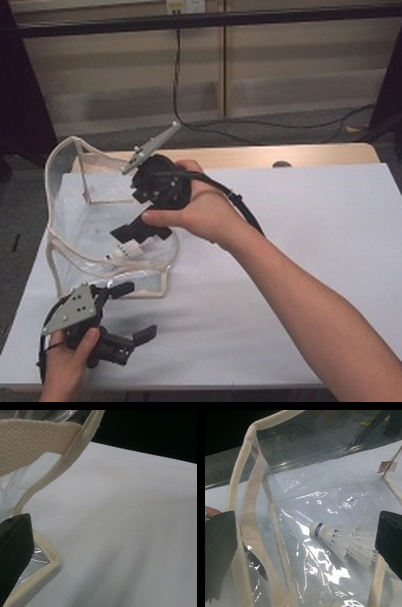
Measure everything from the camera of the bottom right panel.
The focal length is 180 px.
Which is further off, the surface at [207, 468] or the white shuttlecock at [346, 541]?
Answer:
surface at [207, 468]
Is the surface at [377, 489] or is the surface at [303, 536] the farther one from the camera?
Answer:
surface at [377, 489]
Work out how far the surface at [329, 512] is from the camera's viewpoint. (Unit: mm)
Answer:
346
